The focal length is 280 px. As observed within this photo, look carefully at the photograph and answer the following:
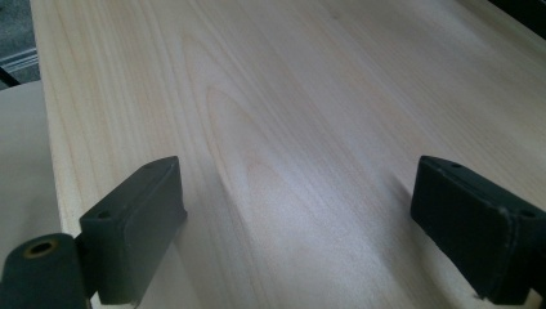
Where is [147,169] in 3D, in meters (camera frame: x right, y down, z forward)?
(-0.036, 0.004, 0.080)

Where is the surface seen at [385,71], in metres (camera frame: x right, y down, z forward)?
(0.054, -0.039, 0.133)

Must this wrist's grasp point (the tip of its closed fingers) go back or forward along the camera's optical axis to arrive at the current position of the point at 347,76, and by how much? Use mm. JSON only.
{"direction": "forward", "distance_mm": 19}

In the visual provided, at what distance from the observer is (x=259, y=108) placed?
124 millimetres

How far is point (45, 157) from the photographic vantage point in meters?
0.23

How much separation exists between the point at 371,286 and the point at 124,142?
0.11 metres

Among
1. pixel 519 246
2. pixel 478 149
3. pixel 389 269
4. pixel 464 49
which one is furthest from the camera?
pixel 464 49

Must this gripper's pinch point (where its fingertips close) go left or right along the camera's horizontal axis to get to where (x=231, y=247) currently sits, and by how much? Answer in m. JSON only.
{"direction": "left", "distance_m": 0.023}

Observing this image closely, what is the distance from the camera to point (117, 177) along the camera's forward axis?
0.11 meters

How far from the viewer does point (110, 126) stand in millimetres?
120

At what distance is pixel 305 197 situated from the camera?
0.340ft

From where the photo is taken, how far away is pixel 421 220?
92 mm

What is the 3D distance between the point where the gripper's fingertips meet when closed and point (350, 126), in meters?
0.03

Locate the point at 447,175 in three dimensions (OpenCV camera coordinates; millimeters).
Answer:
(42, 5, 67)

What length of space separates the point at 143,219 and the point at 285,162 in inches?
2.30

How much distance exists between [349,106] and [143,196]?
91 millimetres

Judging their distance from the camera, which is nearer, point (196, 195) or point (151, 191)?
point (151, 191)

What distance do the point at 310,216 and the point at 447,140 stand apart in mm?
66

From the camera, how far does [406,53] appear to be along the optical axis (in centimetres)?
13.9

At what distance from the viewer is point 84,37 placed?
148 mm

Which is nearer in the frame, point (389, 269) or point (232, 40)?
point (389, 269)

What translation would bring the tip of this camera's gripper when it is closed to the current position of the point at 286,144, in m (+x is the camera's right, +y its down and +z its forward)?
(-0.003, -0.010, 0.002)

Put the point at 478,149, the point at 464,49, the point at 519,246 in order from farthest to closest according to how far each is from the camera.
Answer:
1. the point at 464,49
2. the point at 478,149
3. the point at 519,246

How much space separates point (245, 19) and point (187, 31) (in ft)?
0.10

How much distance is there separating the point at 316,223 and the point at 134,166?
0.07 metres

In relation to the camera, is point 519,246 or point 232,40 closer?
point 519,246

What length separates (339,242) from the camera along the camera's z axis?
0.10 m
